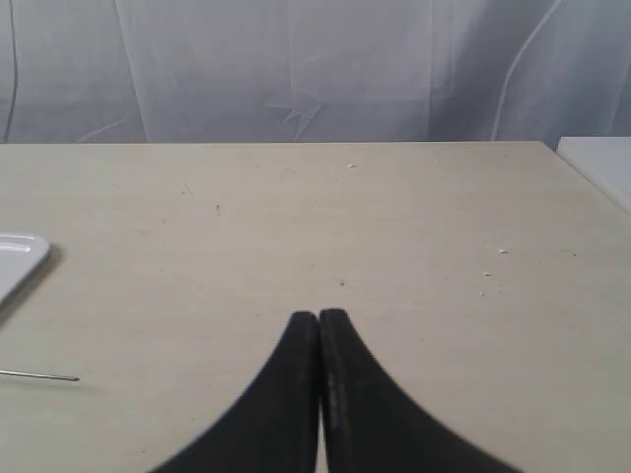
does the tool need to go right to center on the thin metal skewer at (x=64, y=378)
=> Nope.
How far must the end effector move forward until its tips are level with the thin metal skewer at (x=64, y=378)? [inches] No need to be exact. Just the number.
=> 7
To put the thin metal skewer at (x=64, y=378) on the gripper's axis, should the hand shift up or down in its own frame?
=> down
